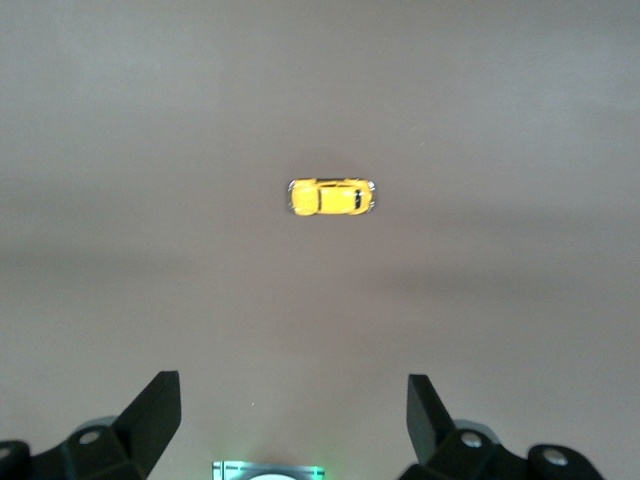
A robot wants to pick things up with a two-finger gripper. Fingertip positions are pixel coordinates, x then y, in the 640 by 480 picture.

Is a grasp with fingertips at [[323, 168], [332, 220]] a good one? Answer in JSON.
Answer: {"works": true}

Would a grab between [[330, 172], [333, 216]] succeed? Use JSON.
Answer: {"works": true}

